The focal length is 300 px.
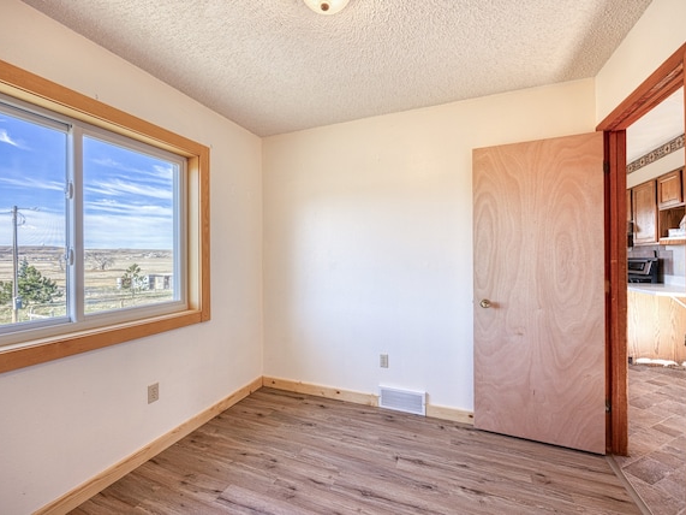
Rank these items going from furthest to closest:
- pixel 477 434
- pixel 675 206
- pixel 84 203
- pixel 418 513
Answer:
1. pixel 675 206
2. pixel 477 434
3. pixel 84 203
4. pixel 418 513

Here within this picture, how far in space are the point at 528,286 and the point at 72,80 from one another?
291 cm

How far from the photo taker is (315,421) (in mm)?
2318

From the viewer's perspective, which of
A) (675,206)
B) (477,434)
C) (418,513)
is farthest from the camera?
(675,206)

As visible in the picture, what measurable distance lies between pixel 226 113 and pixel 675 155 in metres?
4.64

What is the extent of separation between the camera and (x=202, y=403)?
232 cm

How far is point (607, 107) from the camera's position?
1.78 metres

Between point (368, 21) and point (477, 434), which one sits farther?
point (477, 434)

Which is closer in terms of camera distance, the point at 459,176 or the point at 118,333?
the point at 118,333

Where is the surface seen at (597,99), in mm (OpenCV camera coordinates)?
(1680, -1040, 1914)

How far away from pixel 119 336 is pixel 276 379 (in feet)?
4.97

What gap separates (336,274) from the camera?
2710mm

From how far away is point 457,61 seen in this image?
5.89ft

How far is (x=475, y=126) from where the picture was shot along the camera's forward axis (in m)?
2.23

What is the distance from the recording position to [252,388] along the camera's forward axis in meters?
2.85

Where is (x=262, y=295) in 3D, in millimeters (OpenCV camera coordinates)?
(-798, 379, 3009)

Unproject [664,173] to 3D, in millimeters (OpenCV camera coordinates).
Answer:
(3757, -973, 3362)

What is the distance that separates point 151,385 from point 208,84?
2030 millimetres

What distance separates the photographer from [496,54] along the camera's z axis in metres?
1.72

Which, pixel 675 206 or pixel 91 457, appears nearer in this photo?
pixel 91 457

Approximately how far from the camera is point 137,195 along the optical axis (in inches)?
80.7

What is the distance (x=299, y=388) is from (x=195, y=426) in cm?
90

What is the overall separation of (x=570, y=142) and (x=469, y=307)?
1279mm
